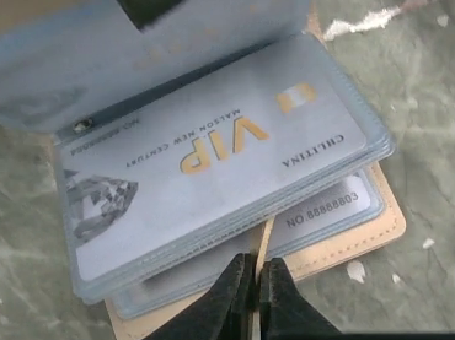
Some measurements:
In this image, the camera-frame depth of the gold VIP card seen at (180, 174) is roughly 0.135 meters.
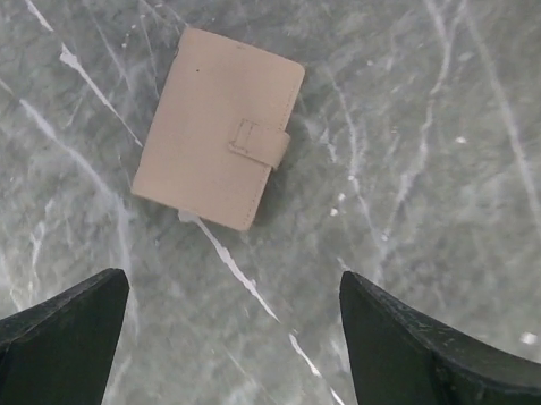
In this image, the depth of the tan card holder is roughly 0.255 meters.
